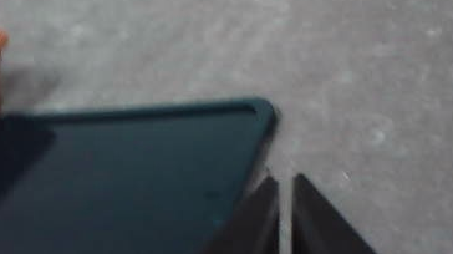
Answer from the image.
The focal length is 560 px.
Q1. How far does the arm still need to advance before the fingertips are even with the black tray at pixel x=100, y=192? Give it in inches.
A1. 8.2 inches

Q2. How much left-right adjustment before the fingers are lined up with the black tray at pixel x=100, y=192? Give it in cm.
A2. left 12.0 centimetres

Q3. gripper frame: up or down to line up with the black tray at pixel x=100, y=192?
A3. down

